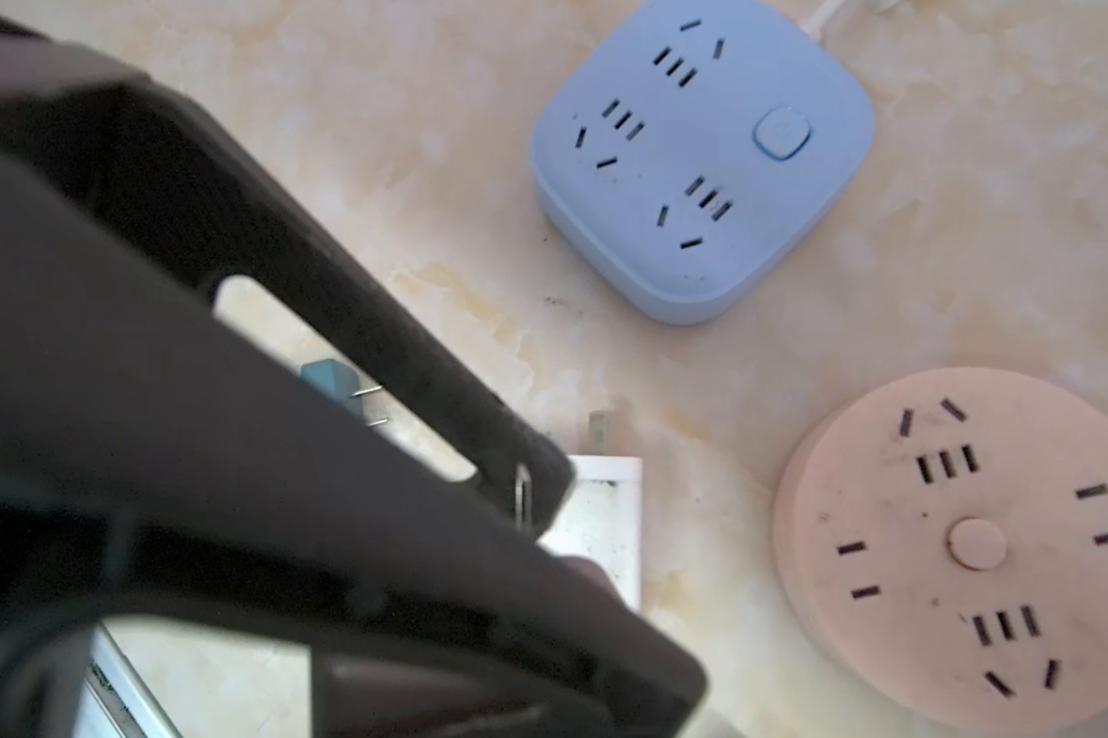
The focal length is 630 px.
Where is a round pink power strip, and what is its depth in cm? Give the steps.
Pixel: (976, 528)
Opposite edges: (878, 689), (1088, 404)
Size in the image = sqrt((1088 - 878)^2 + (689 - 404)^2) = 354 px
Real size: about 10.0 cm
Depth = focal length * real size / size in the image = 630 * 10.0 / 354 = 17.8 cm
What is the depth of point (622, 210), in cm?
22.6
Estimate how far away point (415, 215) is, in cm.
27.9
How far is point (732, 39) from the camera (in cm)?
22.5
